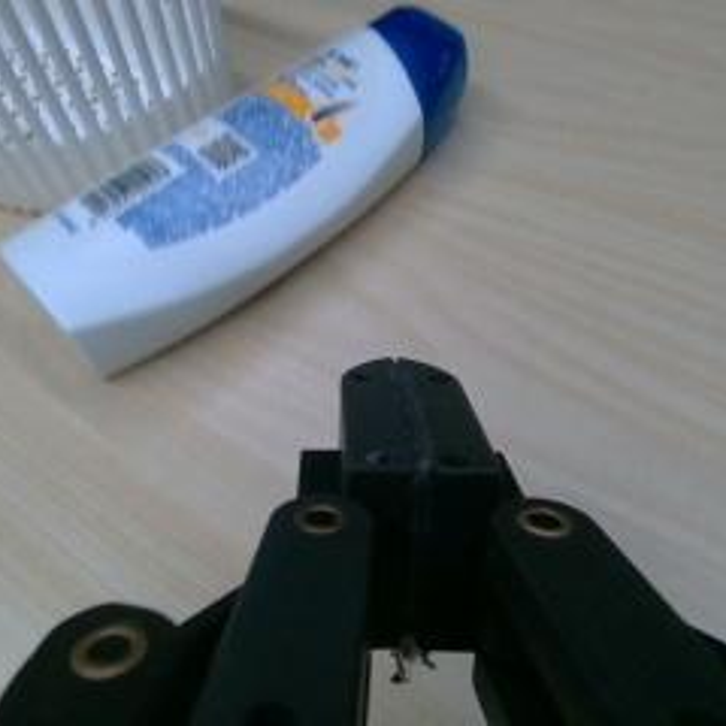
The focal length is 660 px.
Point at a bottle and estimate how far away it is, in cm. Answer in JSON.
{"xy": [149, 255], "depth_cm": 18.3}
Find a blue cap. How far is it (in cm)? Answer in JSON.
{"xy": [431, 49], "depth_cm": 22.3}
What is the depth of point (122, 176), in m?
0.196
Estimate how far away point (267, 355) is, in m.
0.198
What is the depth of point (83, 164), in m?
0.220
